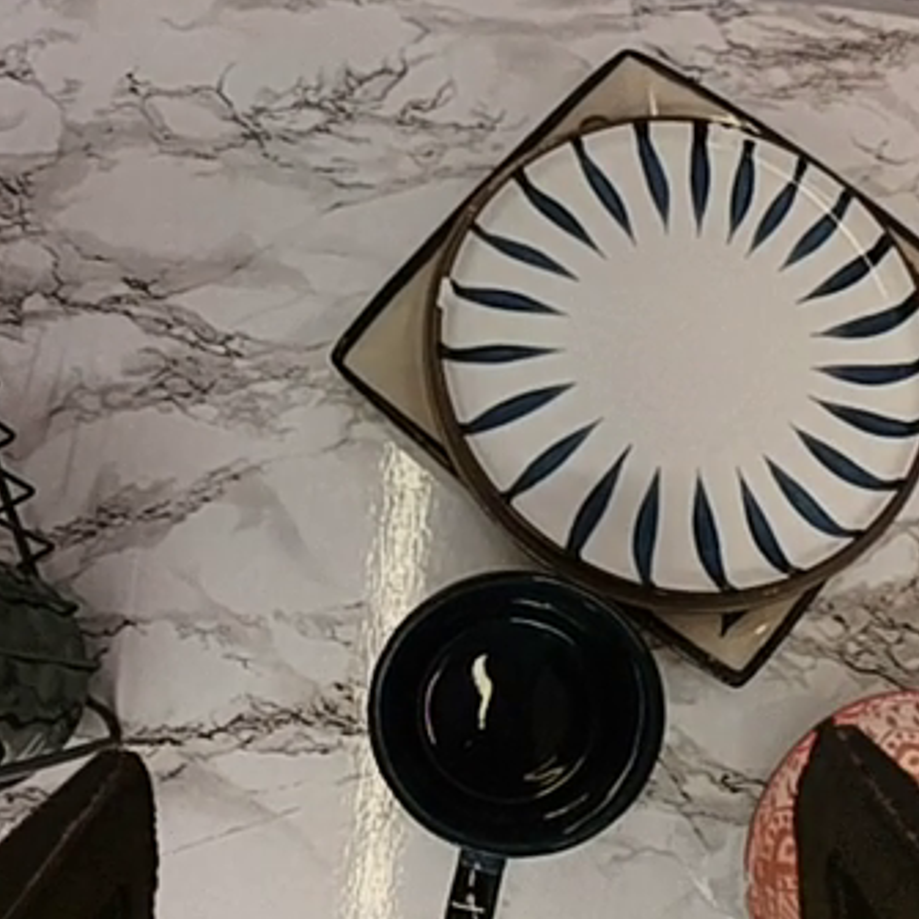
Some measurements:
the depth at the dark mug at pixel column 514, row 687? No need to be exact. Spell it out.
Thirty-four centimetres
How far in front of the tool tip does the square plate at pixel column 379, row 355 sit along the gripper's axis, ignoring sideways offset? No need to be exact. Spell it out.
Twenty-seven centimetres
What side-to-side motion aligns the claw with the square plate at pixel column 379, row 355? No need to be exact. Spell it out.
Left: three centimetres
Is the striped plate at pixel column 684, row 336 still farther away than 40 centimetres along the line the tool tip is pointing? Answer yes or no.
No
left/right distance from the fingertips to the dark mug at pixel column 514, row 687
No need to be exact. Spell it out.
Right: two centimetres
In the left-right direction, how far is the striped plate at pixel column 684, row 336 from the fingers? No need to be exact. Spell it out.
Right: nine centimetres
